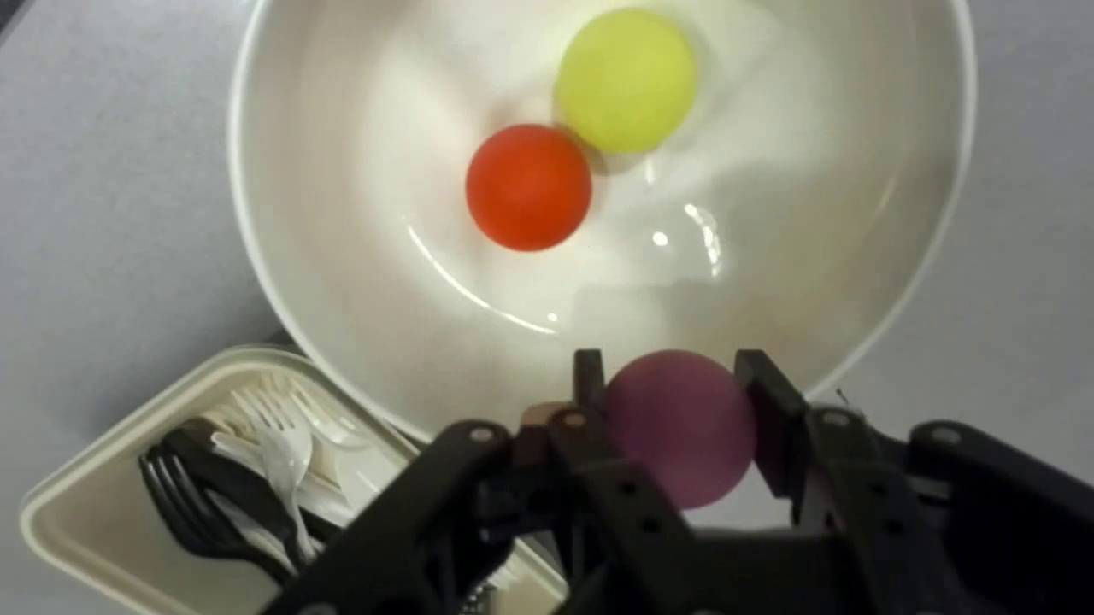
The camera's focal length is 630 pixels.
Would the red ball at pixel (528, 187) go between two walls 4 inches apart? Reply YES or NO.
YES

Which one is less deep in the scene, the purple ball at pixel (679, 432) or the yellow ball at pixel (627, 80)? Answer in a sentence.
Weighing the purple ball at pixel (679, 432) against the yellow ball at pixel (627, 80) for camera distance, the nearer is the purple ball.

